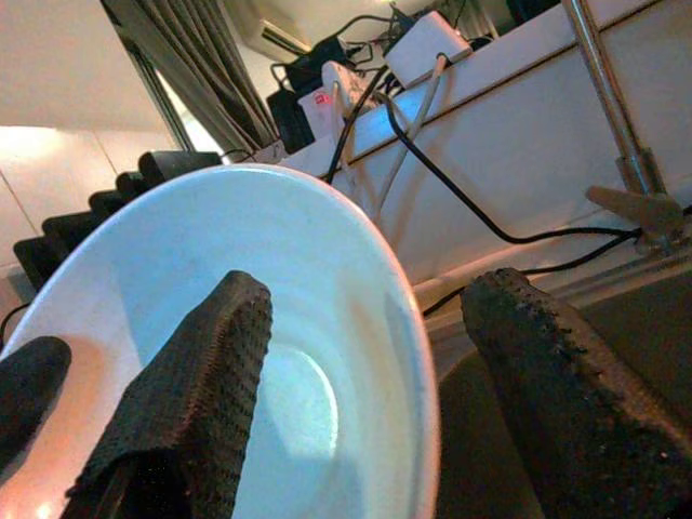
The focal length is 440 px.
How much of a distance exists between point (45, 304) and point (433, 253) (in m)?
0.395

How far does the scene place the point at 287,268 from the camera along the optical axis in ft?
0.517

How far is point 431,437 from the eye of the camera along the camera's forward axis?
0.274ft

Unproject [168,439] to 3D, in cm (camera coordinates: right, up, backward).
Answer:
(-2.4, -2.4, -5.6)

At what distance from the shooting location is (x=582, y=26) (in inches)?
14.02

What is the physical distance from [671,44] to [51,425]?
0.529m

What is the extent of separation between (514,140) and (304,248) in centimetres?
36.6

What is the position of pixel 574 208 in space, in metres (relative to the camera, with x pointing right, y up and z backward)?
(0.236, 0.048, -0.441)

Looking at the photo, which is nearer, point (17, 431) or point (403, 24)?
point (17, 431)

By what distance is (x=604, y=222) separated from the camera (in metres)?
0.427

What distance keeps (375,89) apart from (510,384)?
445 millimetres

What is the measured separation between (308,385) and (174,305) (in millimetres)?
70

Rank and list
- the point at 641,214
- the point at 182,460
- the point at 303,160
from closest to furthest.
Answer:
the point at 182,460
the point at 641,214
the point at 303,160

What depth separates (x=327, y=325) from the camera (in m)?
0.150

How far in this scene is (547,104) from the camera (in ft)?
1.387

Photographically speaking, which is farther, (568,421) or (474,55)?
(474,55)

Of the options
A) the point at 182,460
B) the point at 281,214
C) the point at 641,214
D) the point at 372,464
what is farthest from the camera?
the point at 641,214

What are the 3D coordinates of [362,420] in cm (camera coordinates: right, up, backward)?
(0.5, -5.1, -13.3)

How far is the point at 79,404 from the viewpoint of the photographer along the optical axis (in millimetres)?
165

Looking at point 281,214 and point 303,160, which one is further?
point 303,160

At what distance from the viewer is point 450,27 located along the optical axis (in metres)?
0.404

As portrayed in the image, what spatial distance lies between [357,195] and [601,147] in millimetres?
252

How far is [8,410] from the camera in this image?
5.68 inches
